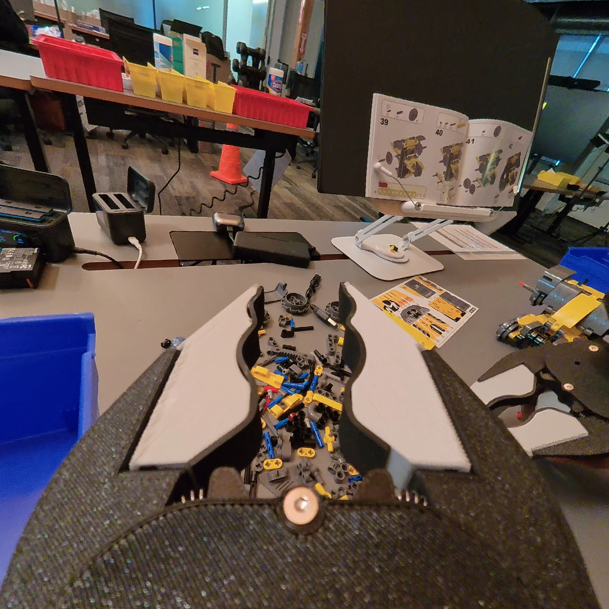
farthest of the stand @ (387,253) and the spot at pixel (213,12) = spot at pixel (213,12)
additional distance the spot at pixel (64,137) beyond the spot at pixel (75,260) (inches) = 105.8
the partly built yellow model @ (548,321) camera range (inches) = 15.1
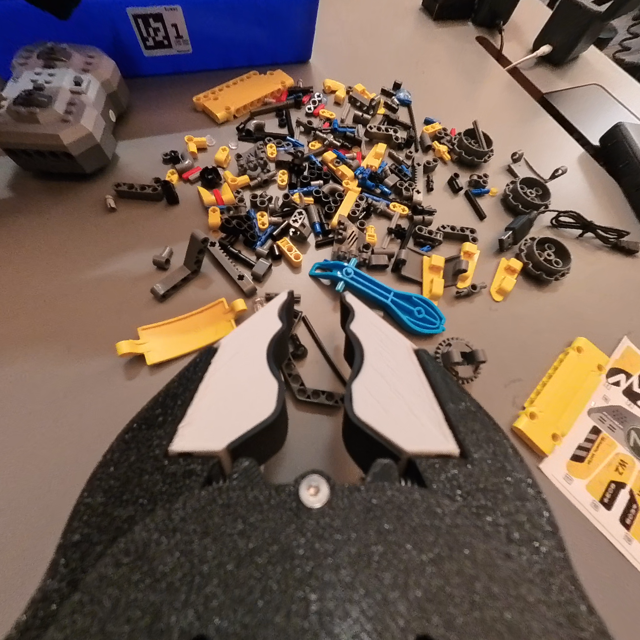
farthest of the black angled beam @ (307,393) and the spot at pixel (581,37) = spot at pixel (581,37)
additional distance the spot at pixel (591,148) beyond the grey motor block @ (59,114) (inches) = 4.7
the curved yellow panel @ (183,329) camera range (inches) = 6.4
